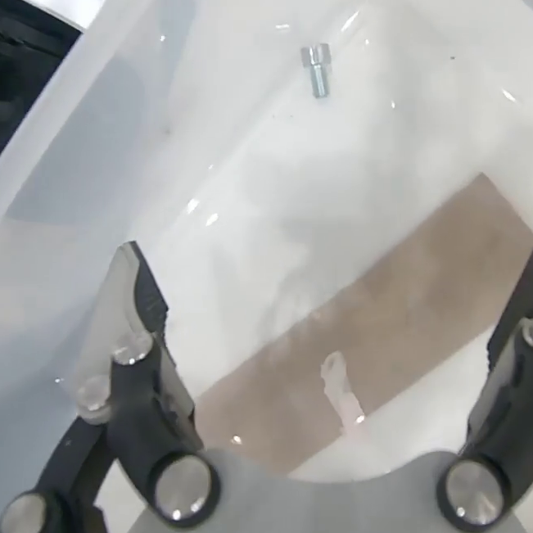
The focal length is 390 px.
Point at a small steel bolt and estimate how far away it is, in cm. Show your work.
Location: (316, 71)
Edge pixels: (314, 44), (321, 98)
Size in pixels = sqrt((321 - 314)^2 + (98 - 44)^2) = 54 px
Real size ≈ 2.4 cm
Depth = focal length * real size / size in pixels = 390 * 2.4 / 54 = 17.3 cm
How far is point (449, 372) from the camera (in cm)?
18.9
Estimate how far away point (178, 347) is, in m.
0.20
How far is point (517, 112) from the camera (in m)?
0.17
